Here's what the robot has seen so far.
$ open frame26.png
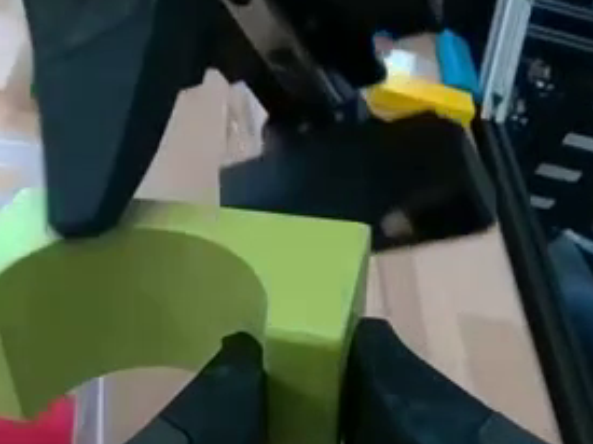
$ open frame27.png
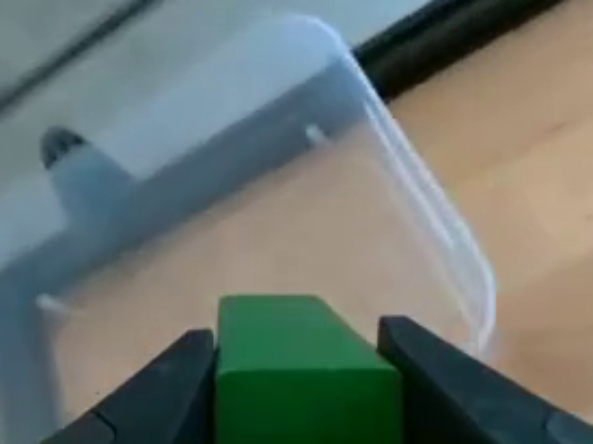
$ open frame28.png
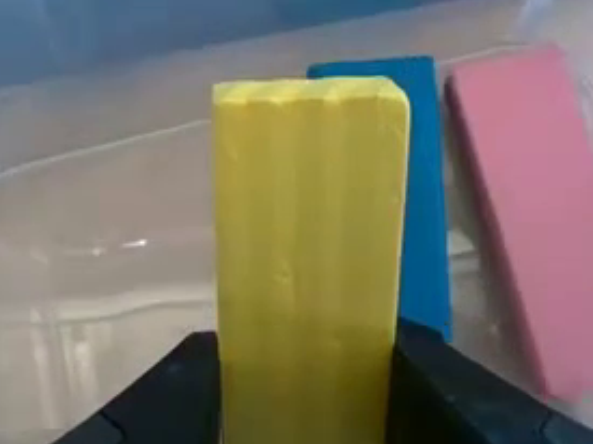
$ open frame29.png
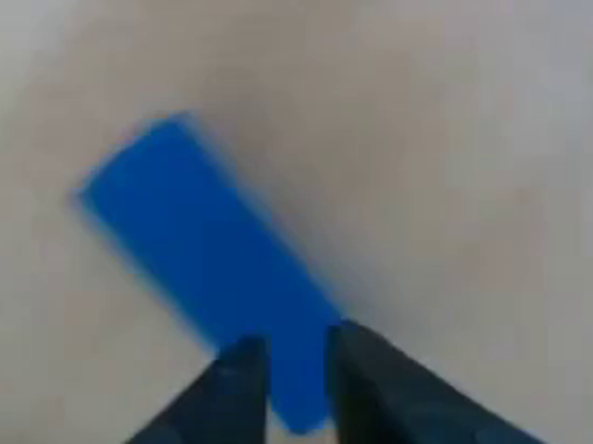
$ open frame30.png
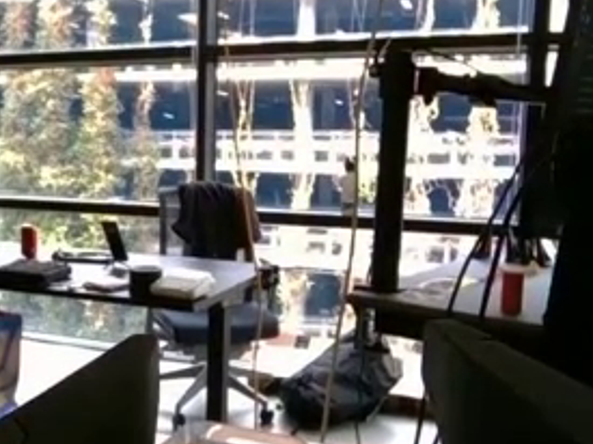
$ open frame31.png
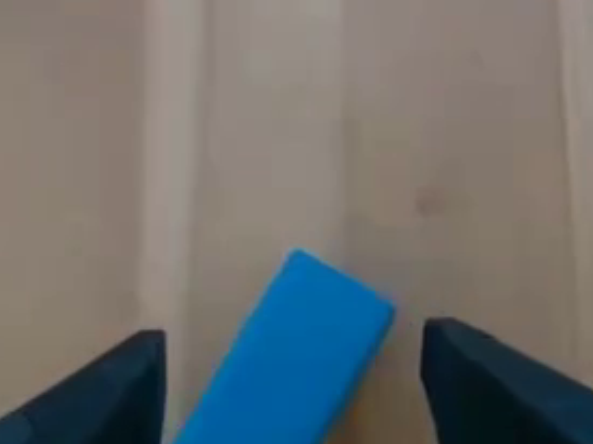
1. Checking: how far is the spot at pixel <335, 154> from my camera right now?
approximately 16.1 cm
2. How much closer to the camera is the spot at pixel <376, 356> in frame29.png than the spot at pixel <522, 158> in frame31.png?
7.1 cm
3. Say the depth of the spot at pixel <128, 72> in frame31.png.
approximately 16.2 cm
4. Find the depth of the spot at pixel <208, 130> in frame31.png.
approximately 16.1 cm
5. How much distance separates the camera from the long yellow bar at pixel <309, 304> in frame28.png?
approximately 9.2 cm
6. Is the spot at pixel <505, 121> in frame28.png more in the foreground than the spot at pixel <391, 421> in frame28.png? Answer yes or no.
no
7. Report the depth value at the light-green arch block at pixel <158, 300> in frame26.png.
approximately 11.5 cm
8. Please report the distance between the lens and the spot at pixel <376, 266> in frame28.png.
approximately 9.2 cm
